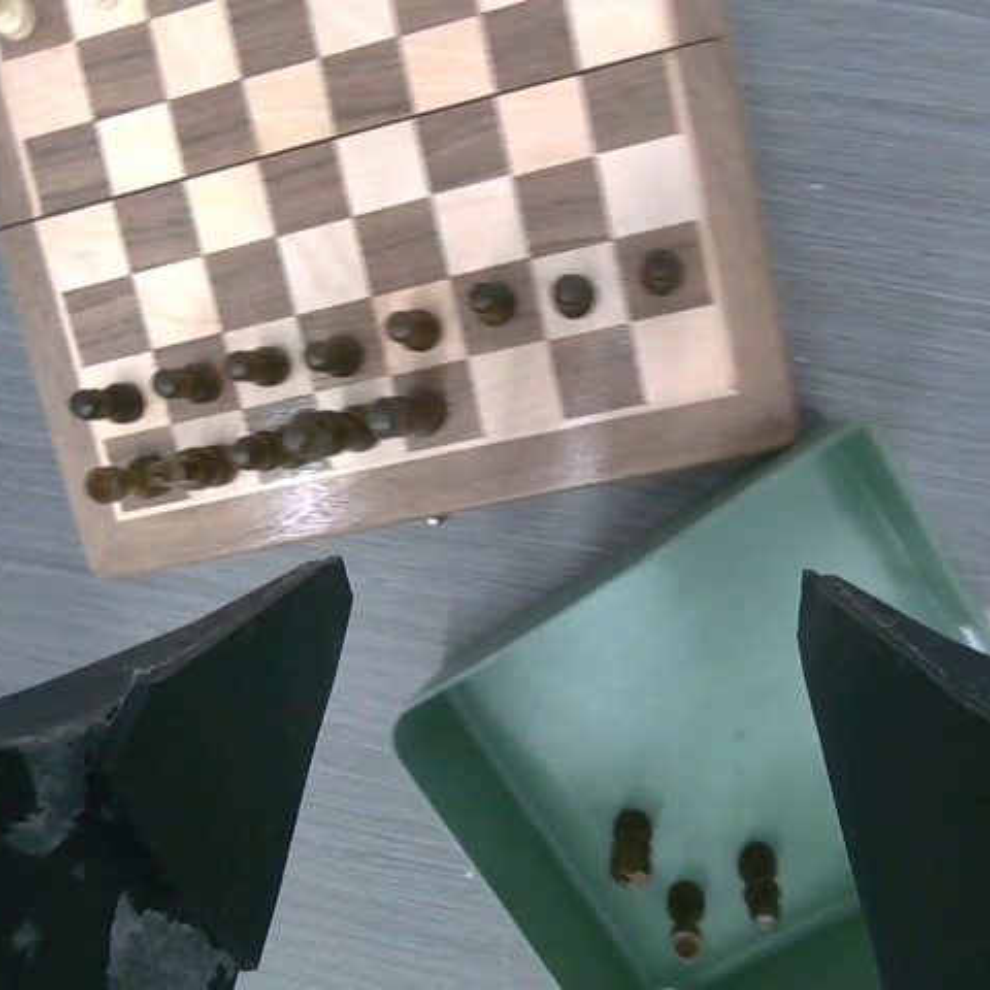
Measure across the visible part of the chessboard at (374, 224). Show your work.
True span ≈ 28.6 cm
Edges: (13, 291), (750, 155)
Span in the image = sqrt((750 - 13)^2 + (291 - 155)^2) = 749 px
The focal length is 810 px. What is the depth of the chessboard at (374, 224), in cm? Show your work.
Distance from the camera = focal length * true span / span in the image = 810 * 28.6 / 749 = 30.9 cm
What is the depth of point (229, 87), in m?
0.294
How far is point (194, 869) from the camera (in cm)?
9.5
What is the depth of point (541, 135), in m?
0.284
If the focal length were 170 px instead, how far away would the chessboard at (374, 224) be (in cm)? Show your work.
Distance from the camera = focal length * true span / span in the image = 170 * 28.6 / 749 = 6.5 cm
